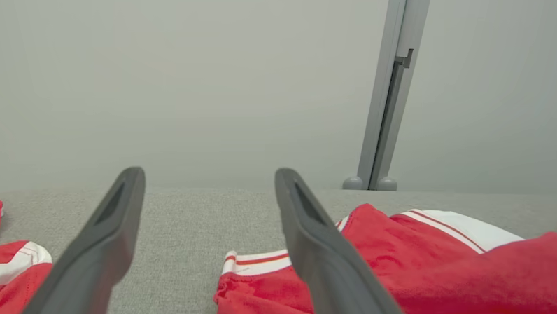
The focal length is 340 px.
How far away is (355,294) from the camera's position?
0.227ft

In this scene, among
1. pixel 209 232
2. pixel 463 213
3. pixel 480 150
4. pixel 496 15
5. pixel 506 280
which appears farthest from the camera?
pixel 480 150

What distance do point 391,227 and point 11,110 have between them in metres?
0.727

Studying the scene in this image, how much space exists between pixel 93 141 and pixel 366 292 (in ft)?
2.378

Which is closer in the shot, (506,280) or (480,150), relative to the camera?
(506,280)

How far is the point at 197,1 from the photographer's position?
585mm

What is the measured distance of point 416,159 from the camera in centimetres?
75.6

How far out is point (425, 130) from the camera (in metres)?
0.730

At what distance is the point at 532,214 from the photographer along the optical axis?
430 mm

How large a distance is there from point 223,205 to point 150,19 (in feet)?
1.303

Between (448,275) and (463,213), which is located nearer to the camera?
(448,275)

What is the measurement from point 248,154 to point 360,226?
0.413 m

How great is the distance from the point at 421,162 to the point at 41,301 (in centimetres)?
78.0

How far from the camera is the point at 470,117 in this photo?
2.384ft

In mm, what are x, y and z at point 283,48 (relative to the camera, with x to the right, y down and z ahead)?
(8, -197, 636)

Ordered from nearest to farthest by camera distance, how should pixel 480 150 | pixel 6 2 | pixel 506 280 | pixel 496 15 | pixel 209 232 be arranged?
pixel 506 280 < pixel 209 232 < pixel 6 2 < pixel 496 15 < pixel 480 150

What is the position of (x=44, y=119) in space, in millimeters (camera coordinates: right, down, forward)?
(-481, -78, 638)

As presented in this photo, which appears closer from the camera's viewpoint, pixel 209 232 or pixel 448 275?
pixel 448 275

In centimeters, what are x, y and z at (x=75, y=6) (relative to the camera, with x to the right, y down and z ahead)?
(-36.3, -27.2, 56.2)

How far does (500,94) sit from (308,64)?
0.369 meters

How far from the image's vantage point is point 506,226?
395 mm

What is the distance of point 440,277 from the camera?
25.5cm

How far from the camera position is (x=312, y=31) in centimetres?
62.9
